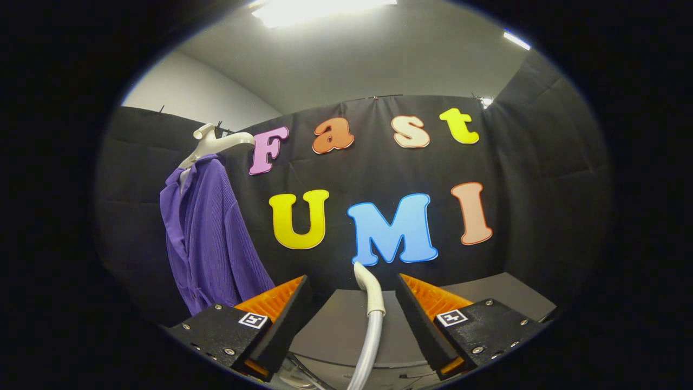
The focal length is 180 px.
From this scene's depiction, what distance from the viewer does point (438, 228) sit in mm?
641

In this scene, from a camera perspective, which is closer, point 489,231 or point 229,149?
point 229,149

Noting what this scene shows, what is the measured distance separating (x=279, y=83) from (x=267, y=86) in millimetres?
195

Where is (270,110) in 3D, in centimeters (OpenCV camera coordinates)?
(-128.9, -165.4, 225.7)

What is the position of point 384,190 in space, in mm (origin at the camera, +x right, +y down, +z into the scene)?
(134, -52, 739)

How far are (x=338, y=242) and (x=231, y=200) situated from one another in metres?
0.521

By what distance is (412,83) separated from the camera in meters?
1.863

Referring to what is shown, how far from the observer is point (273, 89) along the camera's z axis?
6.151 feet

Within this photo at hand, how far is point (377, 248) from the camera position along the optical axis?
0.691m

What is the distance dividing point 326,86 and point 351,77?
40.5 centimetres

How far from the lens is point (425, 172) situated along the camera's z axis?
27.71 inches

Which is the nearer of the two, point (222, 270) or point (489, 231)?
point (222, 270)

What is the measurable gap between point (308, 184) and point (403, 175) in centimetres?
43.9

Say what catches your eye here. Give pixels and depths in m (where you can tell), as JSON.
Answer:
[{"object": "black cloth wall", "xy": [541, 179]}, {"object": "bright ceiling light", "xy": [319, 8]}, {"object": "purple shirt", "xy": [208, 238], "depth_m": 0.252}, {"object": "grey table", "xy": [503, 289]}, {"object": "white hanger", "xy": [216, 143]}, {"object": "white wall", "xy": [184, 89]}]

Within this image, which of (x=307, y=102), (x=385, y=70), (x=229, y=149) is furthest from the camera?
(x=307, y=102)

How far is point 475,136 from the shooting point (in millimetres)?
654

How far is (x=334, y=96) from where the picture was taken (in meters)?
2.253

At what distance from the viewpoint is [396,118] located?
0.803 m
